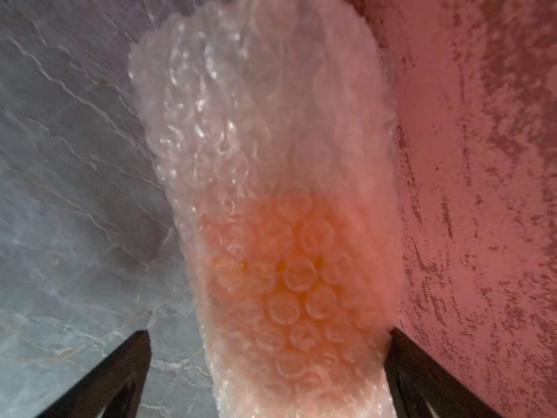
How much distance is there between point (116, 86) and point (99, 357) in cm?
11.6

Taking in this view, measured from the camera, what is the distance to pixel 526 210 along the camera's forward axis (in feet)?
0.422

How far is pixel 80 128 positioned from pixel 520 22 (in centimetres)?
17.1

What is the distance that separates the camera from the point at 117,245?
0.345 ft

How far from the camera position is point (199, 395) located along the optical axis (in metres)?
0.142

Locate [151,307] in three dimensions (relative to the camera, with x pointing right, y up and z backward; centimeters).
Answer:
(-6.6, -4.8, -11.8)

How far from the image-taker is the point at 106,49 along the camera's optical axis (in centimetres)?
9.3

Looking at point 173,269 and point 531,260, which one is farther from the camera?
point 531,260

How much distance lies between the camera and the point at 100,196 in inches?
3.88

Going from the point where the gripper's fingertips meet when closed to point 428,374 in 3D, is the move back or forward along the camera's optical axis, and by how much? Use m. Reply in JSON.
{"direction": "back", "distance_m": 0.023}

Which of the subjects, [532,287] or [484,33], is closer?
[484,33]

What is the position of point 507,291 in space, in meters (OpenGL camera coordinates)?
(0.158, -0.054, -0.173)

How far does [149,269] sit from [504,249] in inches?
8.15

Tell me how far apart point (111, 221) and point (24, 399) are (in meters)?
0.076

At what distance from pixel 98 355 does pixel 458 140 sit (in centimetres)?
20.6

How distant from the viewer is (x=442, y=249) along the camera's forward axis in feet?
0.618

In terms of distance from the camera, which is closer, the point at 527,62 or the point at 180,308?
the point at 527,62

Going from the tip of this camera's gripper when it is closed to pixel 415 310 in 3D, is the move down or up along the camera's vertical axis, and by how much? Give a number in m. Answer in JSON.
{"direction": "down", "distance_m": 0.061}

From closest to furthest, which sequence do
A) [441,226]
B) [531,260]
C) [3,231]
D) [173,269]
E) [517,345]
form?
[3,231]
[173,269]
[531,260]
[441,226]
[517,345]

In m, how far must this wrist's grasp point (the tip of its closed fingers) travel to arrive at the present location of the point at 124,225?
0.080

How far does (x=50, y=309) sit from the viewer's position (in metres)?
0.093

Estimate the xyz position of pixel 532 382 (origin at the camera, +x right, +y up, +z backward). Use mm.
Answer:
(224, -144, -222)

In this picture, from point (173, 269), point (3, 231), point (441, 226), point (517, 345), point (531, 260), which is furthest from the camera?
point (517, 345)

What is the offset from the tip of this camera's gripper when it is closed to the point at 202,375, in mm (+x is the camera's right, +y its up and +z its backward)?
(-41, -45, -46)

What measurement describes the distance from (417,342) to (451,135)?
0.319 metres

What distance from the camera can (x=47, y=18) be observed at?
3.22 inches

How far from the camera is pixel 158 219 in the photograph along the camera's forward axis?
0.115m
